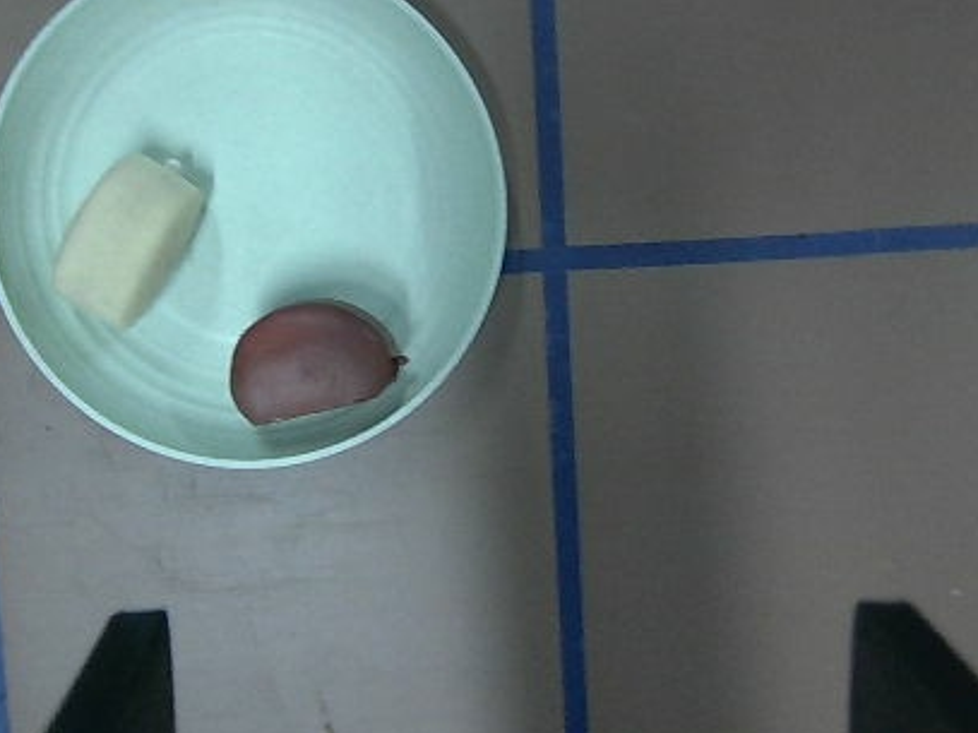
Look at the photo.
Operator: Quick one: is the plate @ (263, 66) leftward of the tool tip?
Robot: Yes.
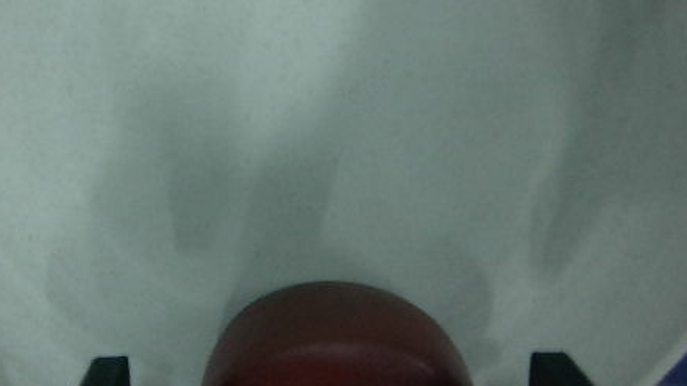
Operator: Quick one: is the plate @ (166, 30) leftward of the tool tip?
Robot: Yes.
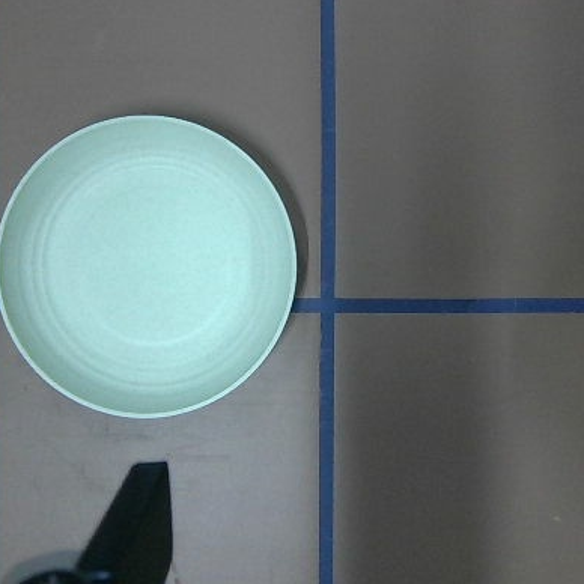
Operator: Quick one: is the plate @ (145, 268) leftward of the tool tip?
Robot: Yes.
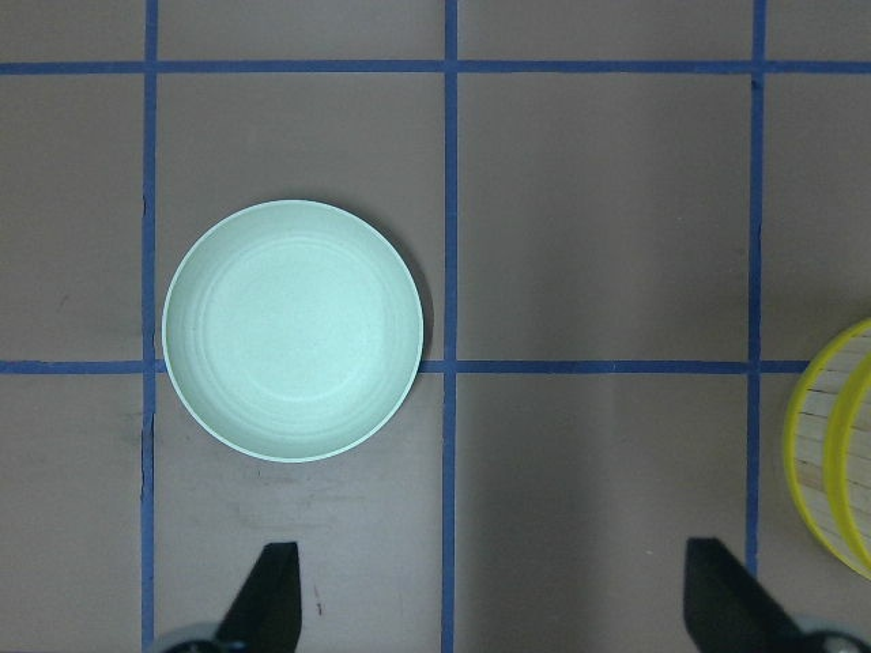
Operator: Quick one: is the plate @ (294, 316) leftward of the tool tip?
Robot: Yes.
